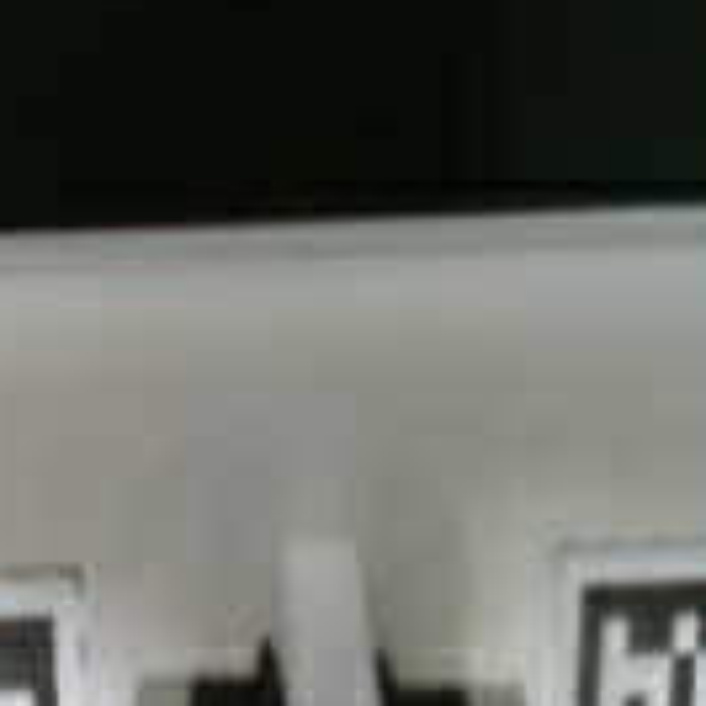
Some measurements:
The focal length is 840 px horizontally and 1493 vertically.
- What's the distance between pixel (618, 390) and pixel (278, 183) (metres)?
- 0.075 m
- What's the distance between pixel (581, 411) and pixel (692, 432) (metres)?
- 0.012 m
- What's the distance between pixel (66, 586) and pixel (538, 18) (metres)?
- 0.108 m
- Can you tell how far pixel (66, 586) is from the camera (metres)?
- 0.084 m
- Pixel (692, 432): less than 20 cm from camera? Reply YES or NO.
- YES
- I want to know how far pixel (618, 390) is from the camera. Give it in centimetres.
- 8.8 cm
